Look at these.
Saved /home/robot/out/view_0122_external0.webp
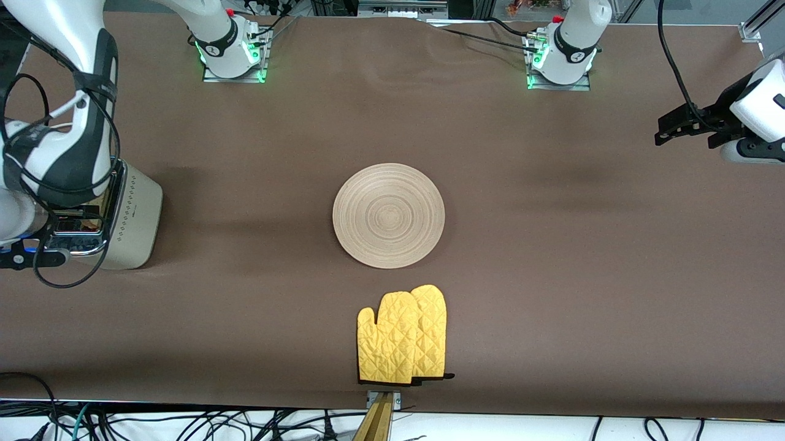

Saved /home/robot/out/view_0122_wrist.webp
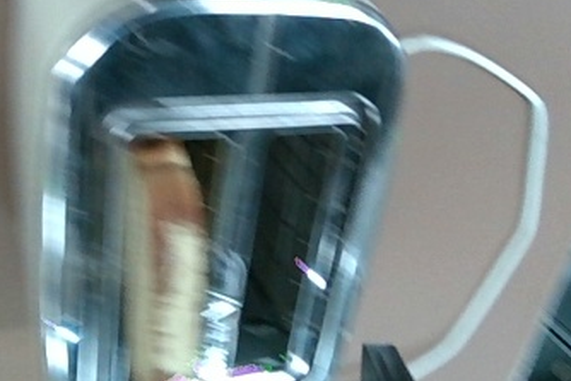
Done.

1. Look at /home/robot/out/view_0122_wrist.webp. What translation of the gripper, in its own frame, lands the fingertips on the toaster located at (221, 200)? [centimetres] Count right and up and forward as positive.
1.4, 1.2, 11.5
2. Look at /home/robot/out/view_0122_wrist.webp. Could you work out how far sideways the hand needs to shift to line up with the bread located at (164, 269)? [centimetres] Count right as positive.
-0.8
